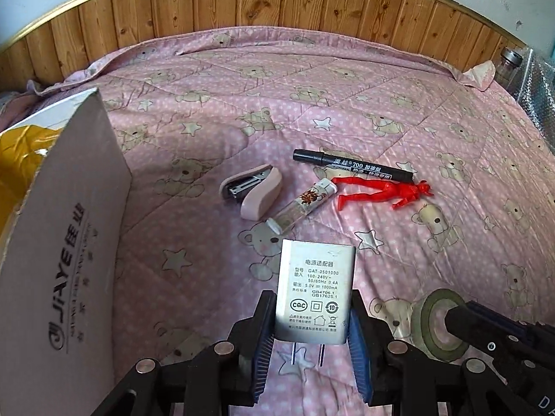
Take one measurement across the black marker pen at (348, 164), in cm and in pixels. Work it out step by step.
True size ~ 13.6 cm
Opposite edges: (293, 153), (413, 178)
Size in pixels = sqrt((413 - 293)**2 + (178 - 153)**2) = 123 px
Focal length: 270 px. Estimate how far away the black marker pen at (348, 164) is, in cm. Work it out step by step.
Depth = focal length * true size / size in pixels = 270 * 13.6 / 123 = 29.9 cm
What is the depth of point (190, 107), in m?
0.328
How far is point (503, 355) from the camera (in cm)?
11.6
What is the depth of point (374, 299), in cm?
21.3
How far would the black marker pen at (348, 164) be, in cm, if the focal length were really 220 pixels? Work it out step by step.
Depth = focal length * true size / size in pixels = 220 * 13.6 / 123 = 24.3 cm
